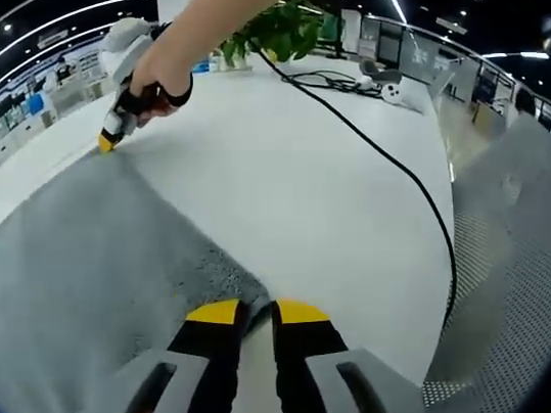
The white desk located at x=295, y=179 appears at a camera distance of 21.5 cm.
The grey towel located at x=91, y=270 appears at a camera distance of 11.9 cm.
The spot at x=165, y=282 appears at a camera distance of 12.4 cm.
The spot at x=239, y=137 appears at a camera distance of 27.8 cm.
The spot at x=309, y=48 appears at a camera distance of 54.3 cm.
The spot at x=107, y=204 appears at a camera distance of 17.6 cm.
